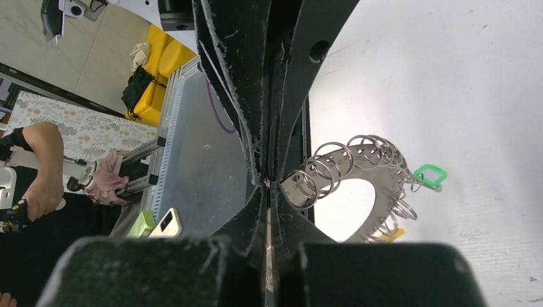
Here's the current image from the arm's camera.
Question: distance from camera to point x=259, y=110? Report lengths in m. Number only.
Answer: 0.112

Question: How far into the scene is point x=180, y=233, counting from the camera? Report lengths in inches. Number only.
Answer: 25.1

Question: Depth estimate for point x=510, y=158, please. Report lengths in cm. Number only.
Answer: 29.4

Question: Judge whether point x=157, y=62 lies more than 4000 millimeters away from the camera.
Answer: no

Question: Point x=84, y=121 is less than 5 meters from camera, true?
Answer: yes

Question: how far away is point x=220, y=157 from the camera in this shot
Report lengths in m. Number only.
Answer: 0.640

